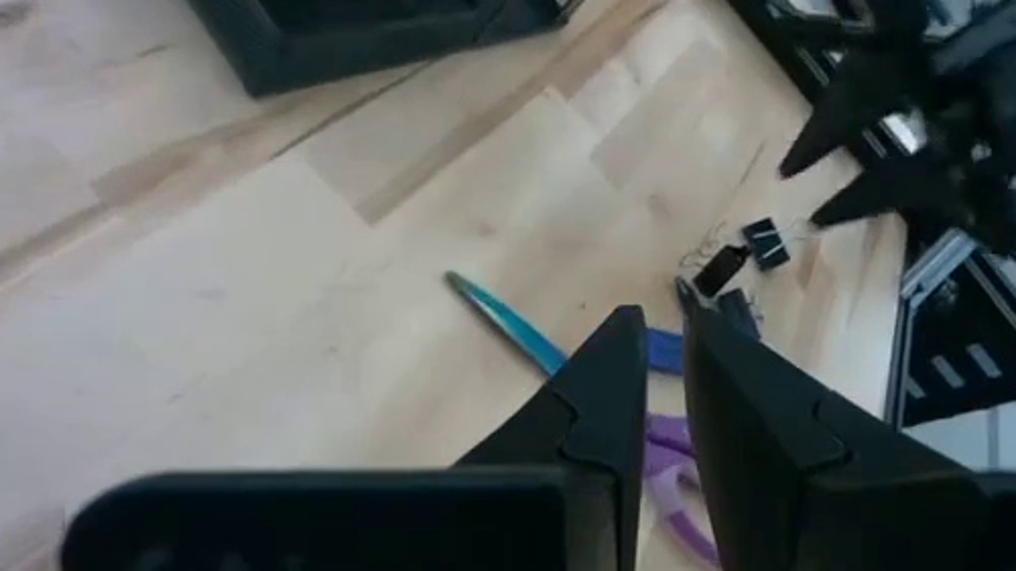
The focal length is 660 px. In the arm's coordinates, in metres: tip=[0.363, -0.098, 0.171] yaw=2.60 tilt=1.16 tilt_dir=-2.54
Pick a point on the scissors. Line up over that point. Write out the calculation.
Scissors: at (667, 450)
Going straight down, the gripper lands at: (280, 502)
Offset right in the image ≈ 0.160 m
Offset up in the image ≈ 0.046 m
Image right, in the arm's axes = (cos(yaw), sin(yaw)) = (cos(2.60), sin(2.60)) = (-0.857, 0.516)
Image up, in the arm's axes = (-sin(yaw), cos(yaw)) = (-0.516, -0.857)
Move = offset right × image right + offset up × image up = 0.160 × (-0.857, 0.516) + 0.046 × (-0.516, -0.857) = (-0.161, 0.043) m
Goal = tip + move = (0.363, -0.098) + (-0.161, 0.043) = (0.202, -0.055) m
Distance to move = √((-0.161)² + 0.043²) = 0.167 m
Lined up before the move (within 0.02 m)? 0.167 ≥ 0.02, so no
